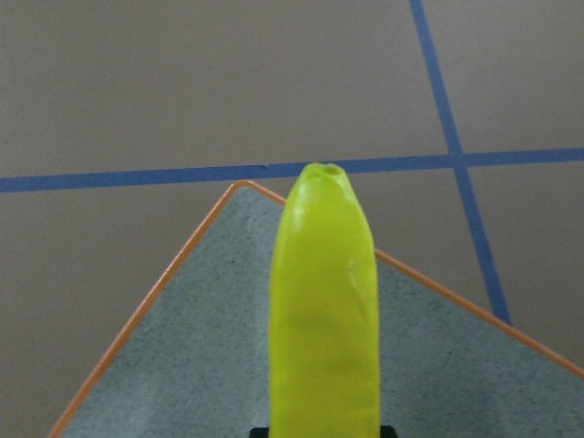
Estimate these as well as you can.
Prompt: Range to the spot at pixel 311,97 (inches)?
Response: 11.3 inches

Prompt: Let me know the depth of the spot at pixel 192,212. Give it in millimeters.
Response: 257 millimeters

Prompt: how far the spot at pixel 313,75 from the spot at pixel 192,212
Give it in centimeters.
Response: 12.7 centimeters

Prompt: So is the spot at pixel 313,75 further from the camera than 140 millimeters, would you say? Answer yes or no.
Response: yes

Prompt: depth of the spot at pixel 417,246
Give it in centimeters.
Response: 26.0 centimeters

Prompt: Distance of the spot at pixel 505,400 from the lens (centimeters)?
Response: 21.1 centimeters

